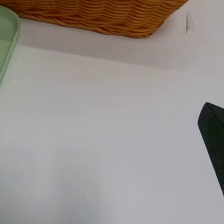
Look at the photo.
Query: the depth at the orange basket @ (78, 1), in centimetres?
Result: 35.1 centimetres
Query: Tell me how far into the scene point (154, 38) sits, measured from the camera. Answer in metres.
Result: 0.407 metres
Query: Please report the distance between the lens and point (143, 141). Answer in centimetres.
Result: 31.3 centimetres
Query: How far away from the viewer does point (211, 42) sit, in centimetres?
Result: 42.1 centimetres
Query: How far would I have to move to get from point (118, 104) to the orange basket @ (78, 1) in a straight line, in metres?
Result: 0.112 metres
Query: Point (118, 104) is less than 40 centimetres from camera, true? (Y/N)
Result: Y
